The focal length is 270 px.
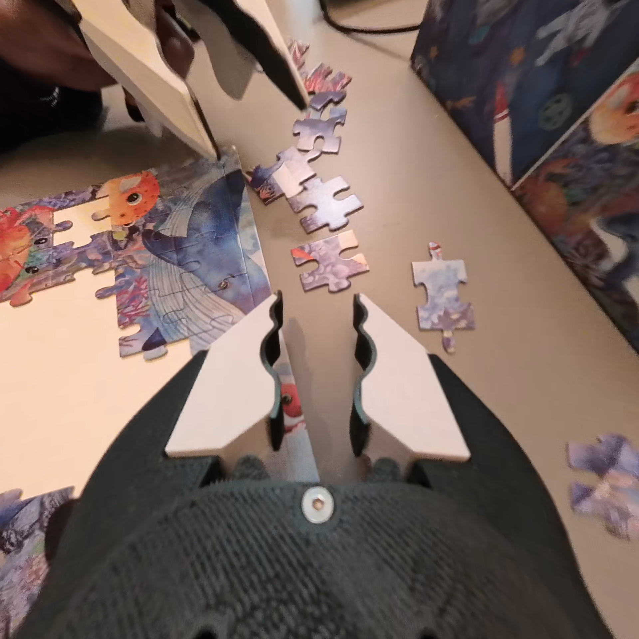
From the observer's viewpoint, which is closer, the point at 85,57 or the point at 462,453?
the point at 462,453

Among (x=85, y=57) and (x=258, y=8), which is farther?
(x=85, y=57)

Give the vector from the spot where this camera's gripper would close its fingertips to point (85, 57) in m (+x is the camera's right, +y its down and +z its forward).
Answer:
(-0.145, -0.148, 0.014)

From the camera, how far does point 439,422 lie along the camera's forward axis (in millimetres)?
69

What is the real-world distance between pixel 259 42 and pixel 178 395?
17.8 centimetres

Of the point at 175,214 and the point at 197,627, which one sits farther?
the point at 175,214

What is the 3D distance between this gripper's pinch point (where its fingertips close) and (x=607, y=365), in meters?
0.173

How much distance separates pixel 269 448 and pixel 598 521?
0.587 ft

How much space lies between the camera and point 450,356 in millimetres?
164

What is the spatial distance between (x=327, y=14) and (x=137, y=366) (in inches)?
13.76

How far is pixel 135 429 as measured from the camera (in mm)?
67

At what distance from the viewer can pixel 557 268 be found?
0.572ft

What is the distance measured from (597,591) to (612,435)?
7.4 centimetres

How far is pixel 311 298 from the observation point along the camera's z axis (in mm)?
181

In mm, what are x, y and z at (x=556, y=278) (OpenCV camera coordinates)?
(153, -27, 173)

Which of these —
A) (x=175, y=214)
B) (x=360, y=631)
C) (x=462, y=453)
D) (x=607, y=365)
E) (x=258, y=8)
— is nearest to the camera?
(x=360, y=631)

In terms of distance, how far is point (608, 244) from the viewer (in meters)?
0.151

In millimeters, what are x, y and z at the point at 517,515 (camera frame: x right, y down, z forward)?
(38, 38, 52)

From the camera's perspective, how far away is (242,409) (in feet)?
0.238

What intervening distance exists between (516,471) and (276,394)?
60 millimetres

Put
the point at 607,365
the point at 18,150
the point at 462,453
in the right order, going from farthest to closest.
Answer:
the point at 18,150, the point at 607,365, the point at 462,453

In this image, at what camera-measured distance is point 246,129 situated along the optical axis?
0.739 feet

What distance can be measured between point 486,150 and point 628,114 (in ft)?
0.251

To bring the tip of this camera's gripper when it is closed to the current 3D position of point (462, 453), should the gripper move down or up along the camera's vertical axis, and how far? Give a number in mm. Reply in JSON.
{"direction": "down", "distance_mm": 46}

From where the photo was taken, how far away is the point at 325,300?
180 millimetres

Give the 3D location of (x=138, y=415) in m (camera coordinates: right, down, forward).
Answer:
(-0.048, 0.025, 0.071)

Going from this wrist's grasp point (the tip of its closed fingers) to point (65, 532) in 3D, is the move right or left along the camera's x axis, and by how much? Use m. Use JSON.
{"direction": "left", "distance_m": 0.047}
